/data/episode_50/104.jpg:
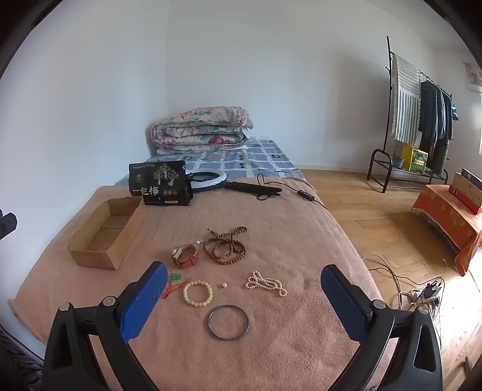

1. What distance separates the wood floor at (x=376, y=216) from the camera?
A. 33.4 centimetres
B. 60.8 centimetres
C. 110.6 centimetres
C.
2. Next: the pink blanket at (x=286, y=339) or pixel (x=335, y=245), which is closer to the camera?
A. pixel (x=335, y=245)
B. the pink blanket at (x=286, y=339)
B.
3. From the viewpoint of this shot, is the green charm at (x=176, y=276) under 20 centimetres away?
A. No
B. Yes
A.
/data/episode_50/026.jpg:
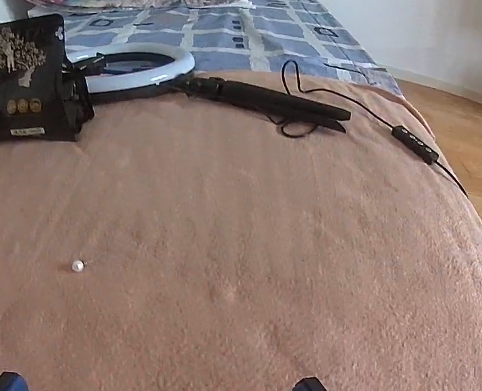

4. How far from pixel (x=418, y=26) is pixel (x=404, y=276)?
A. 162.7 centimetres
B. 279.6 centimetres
A.
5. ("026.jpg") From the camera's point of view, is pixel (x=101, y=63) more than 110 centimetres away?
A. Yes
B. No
B.
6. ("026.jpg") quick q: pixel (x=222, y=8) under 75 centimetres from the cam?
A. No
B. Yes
A.
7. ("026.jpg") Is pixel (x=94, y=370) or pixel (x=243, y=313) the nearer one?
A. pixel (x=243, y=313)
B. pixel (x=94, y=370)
B.
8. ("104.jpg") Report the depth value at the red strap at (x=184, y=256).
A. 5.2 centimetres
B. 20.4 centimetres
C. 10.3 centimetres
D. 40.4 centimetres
D.
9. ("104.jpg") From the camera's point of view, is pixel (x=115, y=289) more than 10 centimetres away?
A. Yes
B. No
A.
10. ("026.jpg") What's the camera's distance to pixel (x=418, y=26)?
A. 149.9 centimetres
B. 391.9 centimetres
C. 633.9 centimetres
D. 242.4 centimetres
A.
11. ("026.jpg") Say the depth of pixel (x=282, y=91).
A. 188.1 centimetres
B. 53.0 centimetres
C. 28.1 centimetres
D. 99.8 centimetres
B.
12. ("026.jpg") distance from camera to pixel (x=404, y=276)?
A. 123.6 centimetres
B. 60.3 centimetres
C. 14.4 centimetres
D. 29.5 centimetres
D.
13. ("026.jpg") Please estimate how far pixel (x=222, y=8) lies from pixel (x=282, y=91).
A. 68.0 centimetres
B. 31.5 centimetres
A.
